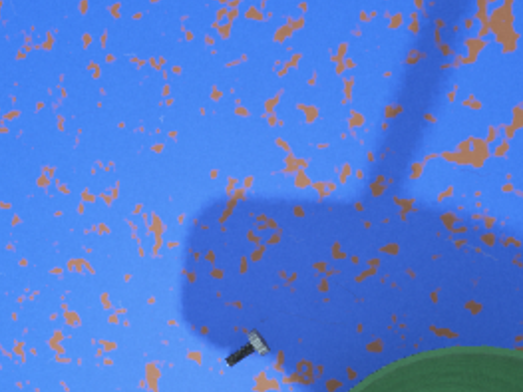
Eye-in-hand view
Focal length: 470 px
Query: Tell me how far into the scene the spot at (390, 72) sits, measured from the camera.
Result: It's about 26.0 cm away.
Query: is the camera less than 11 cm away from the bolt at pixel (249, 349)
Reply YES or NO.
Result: NO
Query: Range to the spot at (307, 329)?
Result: Roughly 24.9 cm.
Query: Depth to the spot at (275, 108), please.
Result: Approximately 26.1 cm.
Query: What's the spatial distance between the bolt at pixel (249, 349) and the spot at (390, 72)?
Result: ~15.2 cm
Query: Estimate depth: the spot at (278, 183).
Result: Maybe 25.7 cm.
